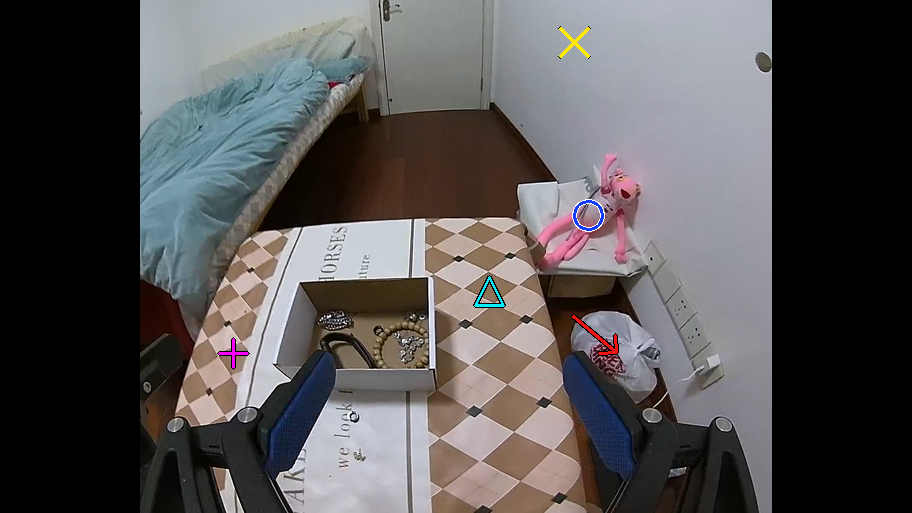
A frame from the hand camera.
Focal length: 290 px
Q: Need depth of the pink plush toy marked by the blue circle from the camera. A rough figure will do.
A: 0.84 m
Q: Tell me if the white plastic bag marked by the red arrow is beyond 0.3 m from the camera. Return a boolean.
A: true
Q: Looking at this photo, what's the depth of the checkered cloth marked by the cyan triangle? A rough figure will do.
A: 0.42 m
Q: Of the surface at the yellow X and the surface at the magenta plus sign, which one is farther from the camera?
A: the surface at the yellow X
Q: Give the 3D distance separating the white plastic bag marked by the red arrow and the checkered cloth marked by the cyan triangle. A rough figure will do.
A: 0.43 m
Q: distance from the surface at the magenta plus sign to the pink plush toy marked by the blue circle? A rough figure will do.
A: 0.95 m
